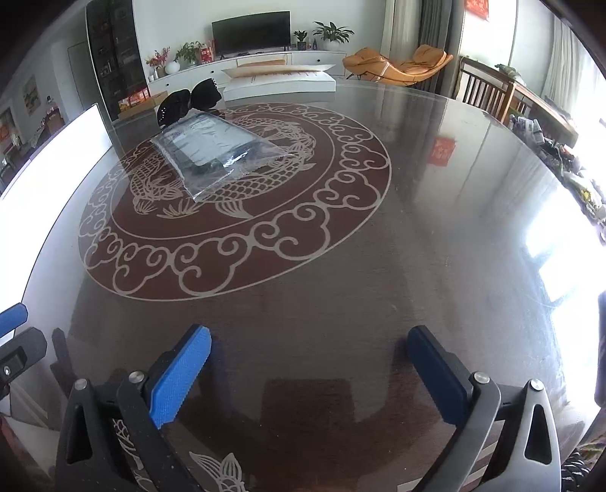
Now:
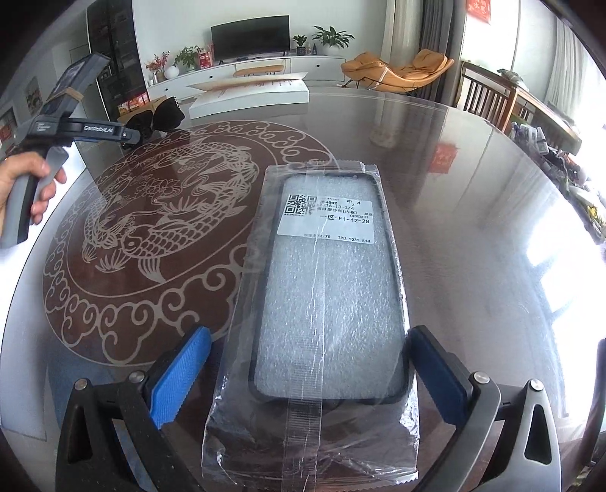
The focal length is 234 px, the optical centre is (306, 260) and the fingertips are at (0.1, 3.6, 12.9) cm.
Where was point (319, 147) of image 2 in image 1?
[360, 126]
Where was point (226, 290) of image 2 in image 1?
[318, 219]
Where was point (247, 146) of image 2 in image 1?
[296, 122]
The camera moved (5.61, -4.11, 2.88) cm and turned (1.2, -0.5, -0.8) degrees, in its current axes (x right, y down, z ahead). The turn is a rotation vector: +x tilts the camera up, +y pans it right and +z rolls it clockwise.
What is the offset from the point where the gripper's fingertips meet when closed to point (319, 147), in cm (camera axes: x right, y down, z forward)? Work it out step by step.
In image 1: (360, 126)
Lens distortion: too large to triangulate
Estimated depth ≈ 22.3 cm
Right of the camera ≈ 1.4 cm
Down from the camera ≈ -11.7 cm
From the fingertips = (right, down, depth) - fingertips = (1.4, -11.7, 22.3) - (0.1, 3.6, 12.9) = (1.3, -15.3, 9.4) cm
Between the fingers? no
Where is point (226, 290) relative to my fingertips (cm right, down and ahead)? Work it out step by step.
In image 1: (318, 219)
Lens distortion: small
Corrected for the turn = (318, 219) rotated by (-1.2, 0.5, 0.8) degrees = (321, 224)
Disparity in x = 321 - 226 = 95 px
Pixels from centre = 321 - 306 = 15 px
Depth = (focal length × move right - pixels from centre × move ahead) / disparity = (234 × 5.61 - 15 × 2.88) / 95 = (1312.74 - 43.2) / 95 = 1269.54 / 95 = 13.4 cm
Right of the camera ≈ -4.8 cm
Down from the camera ≈ 1.8 cm
From the fingertips = (right, down, depth) - fingertips = (-4.8, 1.8, 13.4) - (0.1, 3.6, 12.9) = (-4.9, -1.8, 0.5) cm
Between the fingers? maybe
